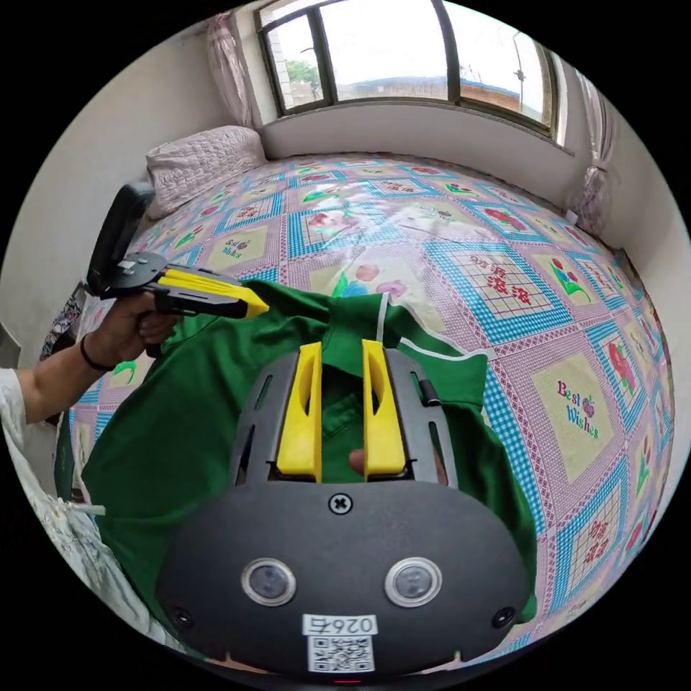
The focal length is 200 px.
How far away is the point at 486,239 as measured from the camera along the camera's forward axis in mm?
390

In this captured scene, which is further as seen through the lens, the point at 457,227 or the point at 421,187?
the point at 421,187

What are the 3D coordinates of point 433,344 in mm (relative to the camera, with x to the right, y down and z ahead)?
(115, -6, 258)

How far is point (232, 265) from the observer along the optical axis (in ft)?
1.357

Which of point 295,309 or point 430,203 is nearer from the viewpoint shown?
point 295,309

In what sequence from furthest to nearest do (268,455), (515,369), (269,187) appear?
(269,187)
(515,369)
(268,455)

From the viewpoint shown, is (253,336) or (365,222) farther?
(365,222)

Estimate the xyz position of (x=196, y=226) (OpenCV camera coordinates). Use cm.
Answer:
(-65.6, -53.2, 64.1)

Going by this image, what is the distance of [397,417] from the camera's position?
7.5cm

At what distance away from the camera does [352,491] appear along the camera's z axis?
47mm

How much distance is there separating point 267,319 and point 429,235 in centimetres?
38.9

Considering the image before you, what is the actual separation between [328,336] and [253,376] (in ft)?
0.383

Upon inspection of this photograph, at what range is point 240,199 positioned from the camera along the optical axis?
2.364 feet

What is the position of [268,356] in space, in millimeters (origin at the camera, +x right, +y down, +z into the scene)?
(-112, 11, 274)

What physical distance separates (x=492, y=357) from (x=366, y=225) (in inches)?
15.65

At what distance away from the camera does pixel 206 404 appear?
24.3 centimetres

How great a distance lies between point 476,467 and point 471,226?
55.1 cm

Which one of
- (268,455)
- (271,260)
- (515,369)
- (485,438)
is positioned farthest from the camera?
(271,260)

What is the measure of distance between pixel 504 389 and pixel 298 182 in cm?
104.1

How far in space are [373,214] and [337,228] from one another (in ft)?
0.382

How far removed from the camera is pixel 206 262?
1.471 ft

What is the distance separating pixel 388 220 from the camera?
0.444m

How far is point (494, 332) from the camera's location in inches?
10.36
